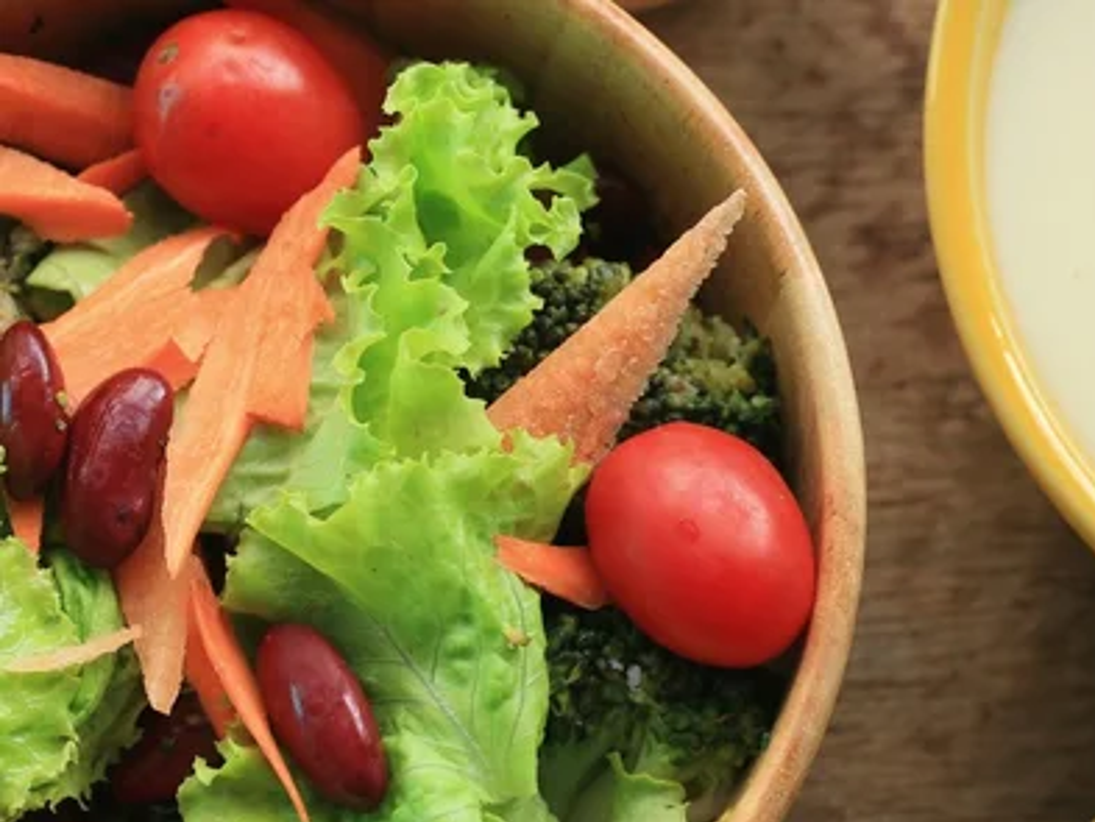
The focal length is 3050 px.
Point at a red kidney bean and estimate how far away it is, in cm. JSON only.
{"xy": [115, 466], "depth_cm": 32.2}
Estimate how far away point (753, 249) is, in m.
0.346
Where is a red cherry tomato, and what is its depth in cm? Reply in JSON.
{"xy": [703, 544], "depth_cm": 33.0}
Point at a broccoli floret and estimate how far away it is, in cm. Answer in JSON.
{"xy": [684, 374], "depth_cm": 34.7}
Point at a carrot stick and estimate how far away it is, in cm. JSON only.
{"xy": [246, 360], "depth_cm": 33.2}
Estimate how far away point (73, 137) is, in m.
0.349
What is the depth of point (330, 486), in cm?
32.6
